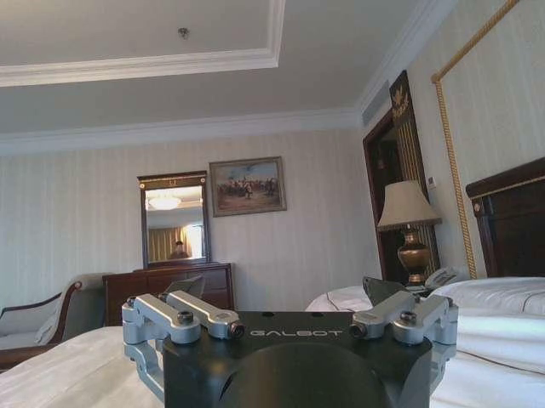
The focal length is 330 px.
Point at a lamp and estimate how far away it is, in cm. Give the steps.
Pixel: (407, 210)
Opposite edges: (388, 185), (428, 259)
Size in pixels = √((428 − 388)² + (259 − 185)²) = 84 px
Actual size ≈ 55.0 cm
Distance = focal length × actual size ÷ size in pixels = 330 × 55.0 ÷ 84 = 216.1 cm
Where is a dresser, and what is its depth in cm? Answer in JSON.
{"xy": [152, 280], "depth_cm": 285.1}
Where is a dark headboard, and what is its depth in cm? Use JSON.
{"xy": [507, 200], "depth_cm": 157.4}
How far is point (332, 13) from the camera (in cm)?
218.4
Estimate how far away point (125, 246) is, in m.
3.296
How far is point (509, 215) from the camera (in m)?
1.577
